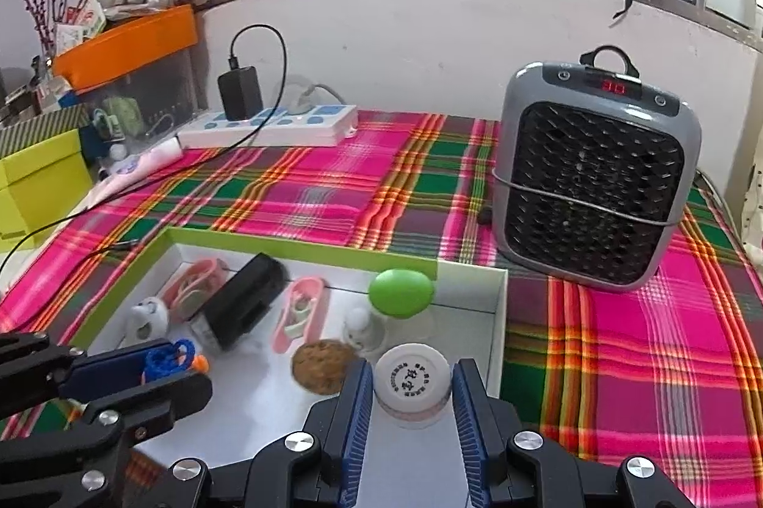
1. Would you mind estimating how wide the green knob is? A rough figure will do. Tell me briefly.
The width of the green knob is 3 centimetres.
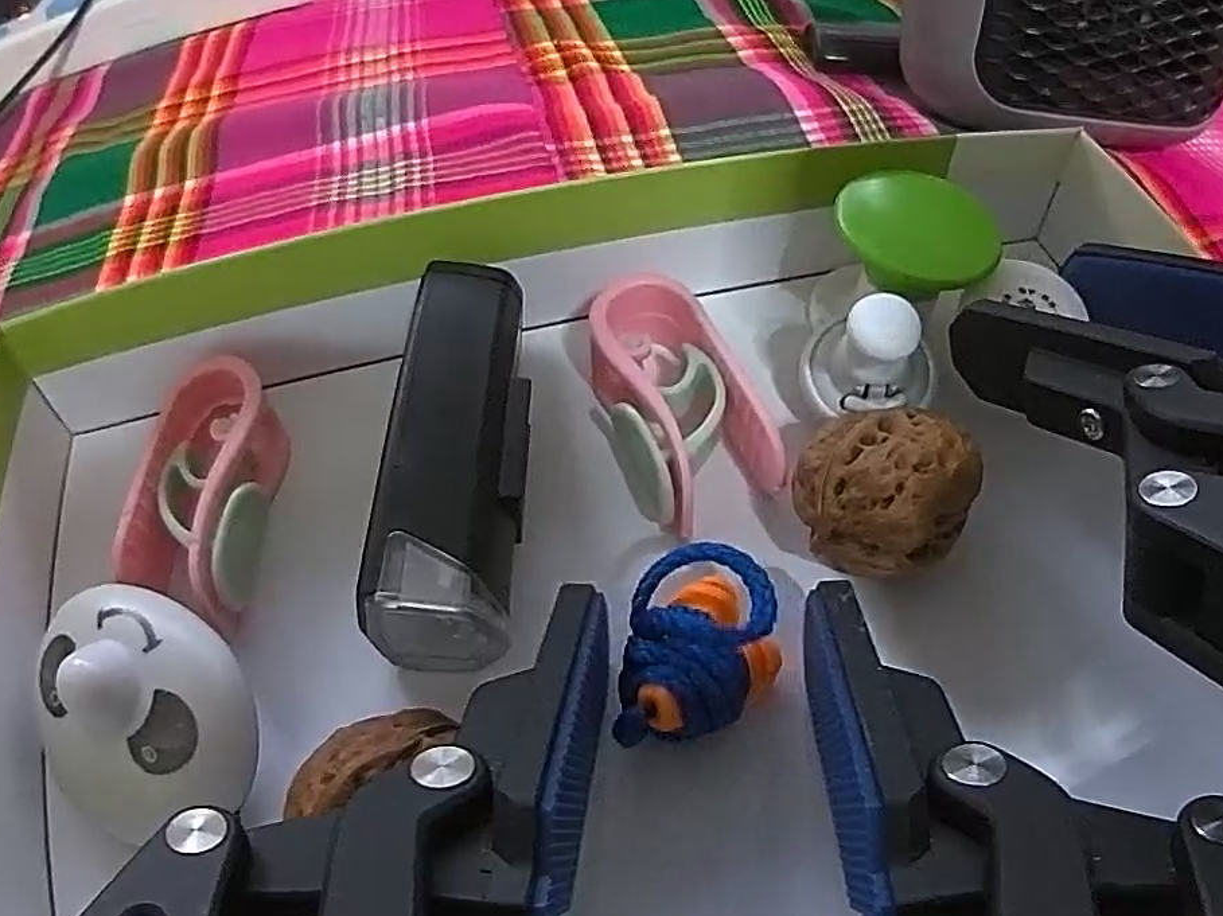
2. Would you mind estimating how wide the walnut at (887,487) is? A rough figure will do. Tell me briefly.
The width of the walnut at (887,487) is 3 centimetres.
